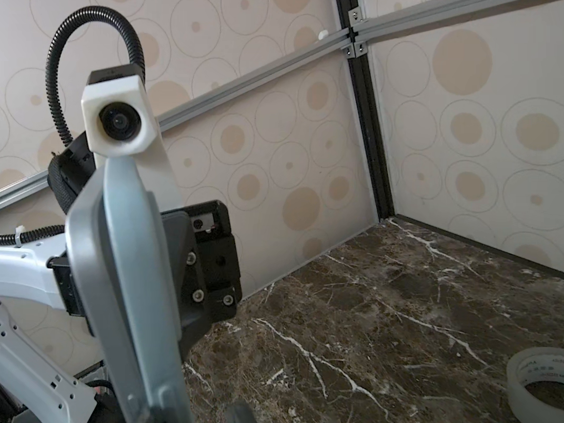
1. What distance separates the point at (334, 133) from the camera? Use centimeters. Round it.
About 91 centimeters
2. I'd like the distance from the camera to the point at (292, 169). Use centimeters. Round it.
About 88 centimeters
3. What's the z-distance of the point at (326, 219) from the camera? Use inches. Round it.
About 38 inches
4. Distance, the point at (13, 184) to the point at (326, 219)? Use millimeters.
About 729 millimeters
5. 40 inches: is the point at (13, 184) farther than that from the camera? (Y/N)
N
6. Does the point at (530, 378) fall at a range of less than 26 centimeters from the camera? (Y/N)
N
